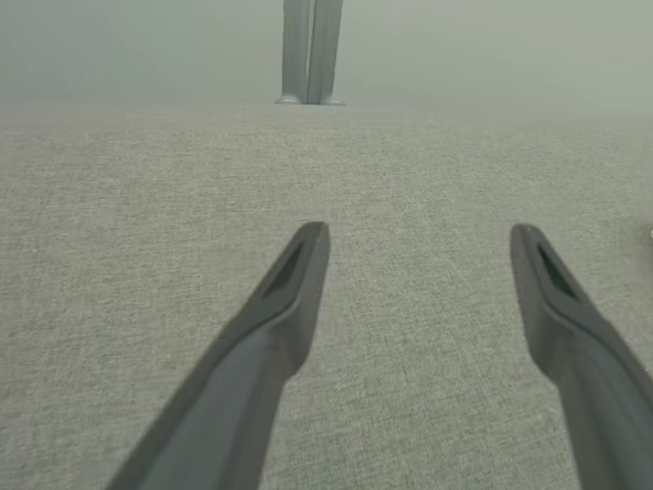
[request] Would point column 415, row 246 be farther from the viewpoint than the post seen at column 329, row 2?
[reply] no
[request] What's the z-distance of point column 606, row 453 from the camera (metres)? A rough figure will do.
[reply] 0.06 metres
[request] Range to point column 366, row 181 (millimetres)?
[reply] 285 millimetres
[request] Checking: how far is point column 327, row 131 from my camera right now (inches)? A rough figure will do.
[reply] 13 inches
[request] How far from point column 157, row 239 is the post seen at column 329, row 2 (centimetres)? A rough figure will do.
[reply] 50 centimetres
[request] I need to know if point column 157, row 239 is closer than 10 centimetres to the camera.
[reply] no
